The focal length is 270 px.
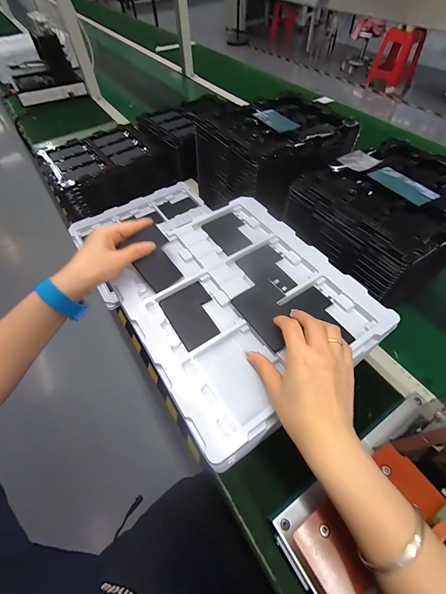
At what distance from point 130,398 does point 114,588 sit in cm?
63.6

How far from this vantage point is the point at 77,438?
0.720 m

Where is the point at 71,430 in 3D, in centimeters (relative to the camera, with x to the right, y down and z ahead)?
(-40.1, 35.5, 71.3)

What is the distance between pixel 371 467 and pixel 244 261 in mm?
283

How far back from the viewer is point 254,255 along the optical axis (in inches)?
16.22

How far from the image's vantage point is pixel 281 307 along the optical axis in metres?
0.350

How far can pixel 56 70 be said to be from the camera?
3.422 ft

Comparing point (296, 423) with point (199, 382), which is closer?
point (296, 423)

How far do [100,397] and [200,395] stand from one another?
1.946 feet

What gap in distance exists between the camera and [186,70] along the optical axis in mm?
1236

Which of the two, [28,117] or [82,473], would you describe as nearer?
[82,473]

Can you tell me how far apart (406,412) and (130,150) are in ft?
2.625

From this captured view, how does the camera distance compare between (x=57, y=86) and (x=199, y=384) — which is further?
(x=57, y=86)

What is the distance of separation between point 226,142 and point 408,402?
0.515 m

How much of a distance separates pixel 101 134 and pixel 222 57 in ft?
4.408

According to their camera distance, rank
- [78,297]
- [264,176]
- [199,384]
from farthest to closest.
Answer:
[264,176] → [78,297] → [199,384]

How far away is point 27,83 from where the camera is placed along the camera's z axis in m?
1.004

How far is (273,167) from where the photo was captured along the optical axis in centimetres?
49.5

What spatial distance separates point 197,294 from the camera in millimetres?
374

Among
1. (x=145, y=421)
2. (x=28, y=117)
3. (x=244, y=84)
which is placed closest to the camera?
(x=145, y=421)

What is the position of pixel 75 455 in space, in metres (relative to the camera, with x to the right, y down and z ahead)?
(-0.389, 0.420, 0.712)

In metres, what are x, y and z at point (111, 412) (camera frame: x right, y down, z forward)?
(-0.320, 0.333, 0.777)

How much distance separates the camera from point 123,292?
1.210ft
